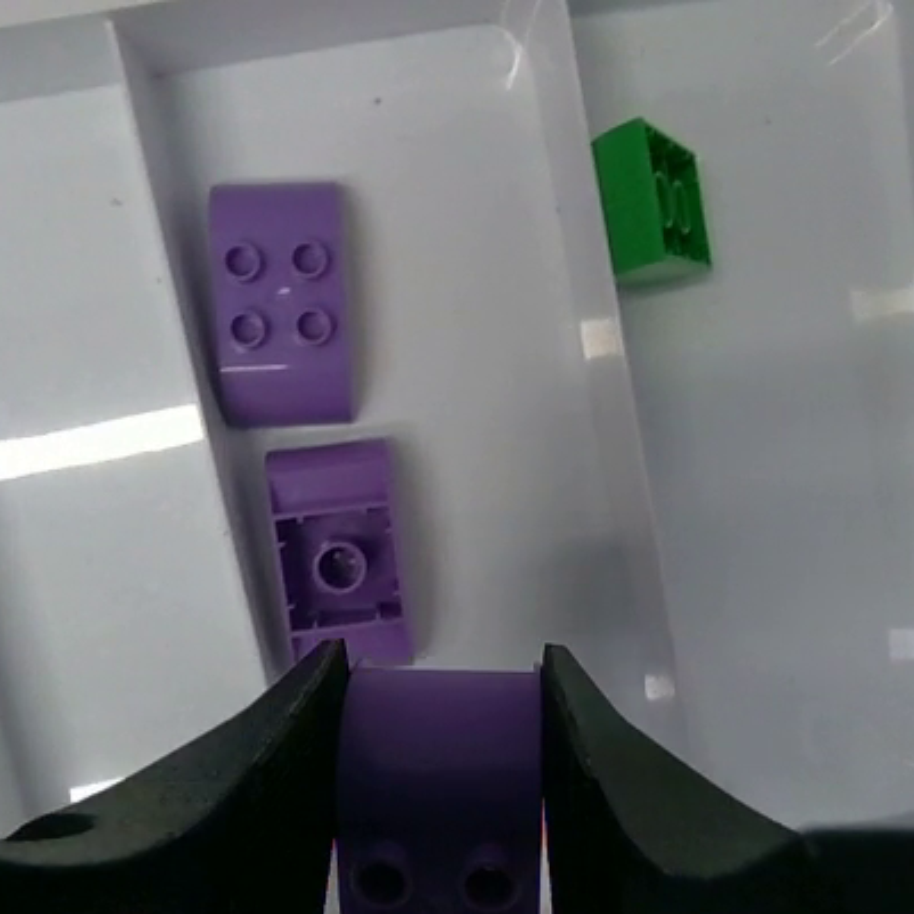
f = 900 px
Does the distance from the fingertips to the small green block @ (646, 169), in a straight line, come to more than 7 cm? Reply YES or NO.
YES
Pretend the robot grabs the purple brick @ (276, 238) and brings it to the small green block @ (646, 169). Does the gripper carry it left or right in the frame?
right
